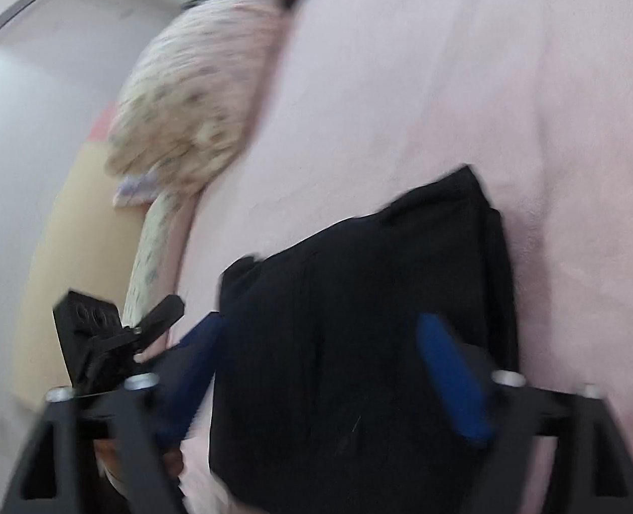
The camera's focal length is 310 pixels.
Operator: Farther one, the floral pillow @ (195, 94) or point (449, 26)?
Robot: floral pillow @ (195, 94)
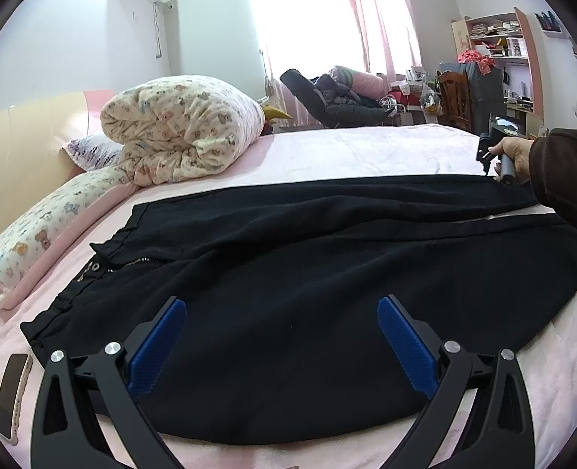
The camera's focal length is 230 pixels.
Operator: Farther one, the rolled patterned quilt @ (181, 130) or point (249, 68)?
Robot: point (249, 68)
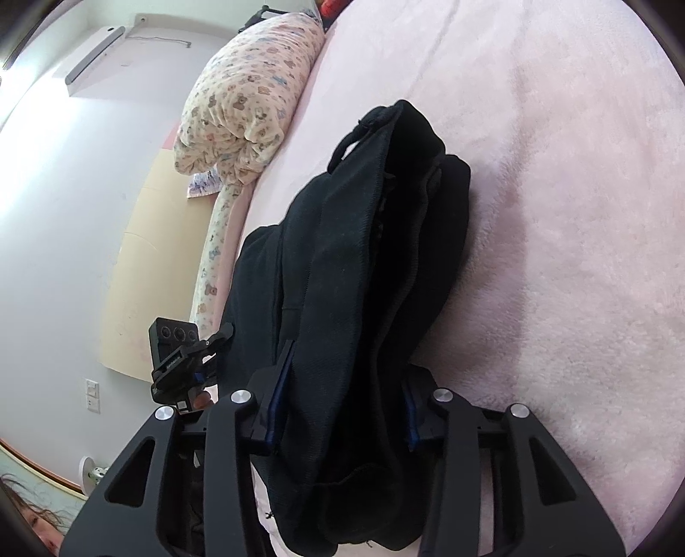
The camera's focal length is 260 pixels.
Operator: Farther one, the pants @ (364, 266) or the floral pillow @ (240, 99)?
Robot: floral pillow
